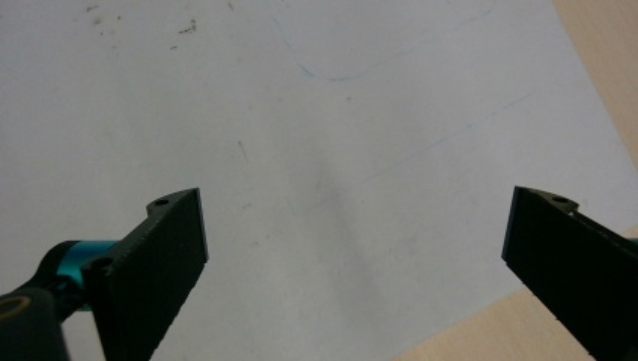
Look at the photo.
(1) how far away is the surface at (x=289, y=89) from the camera in this shot
[A] 0.237 meters [B] 0.143 meters [C] 0.395 meters
Solution: A
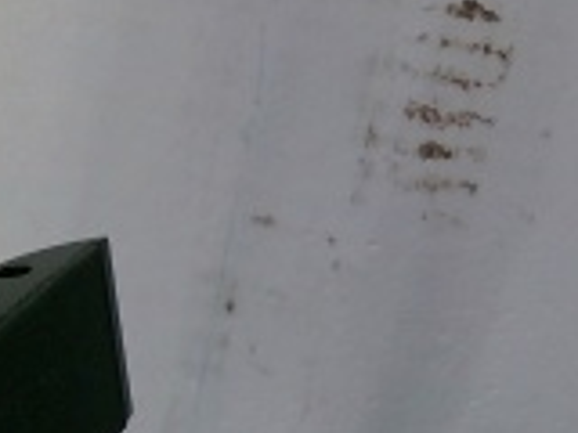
(2) how far away is the surface at (x=146, y=315) from the camera in this shot
[A] 0.134 meters [B] 0.274 meters
Solution: B
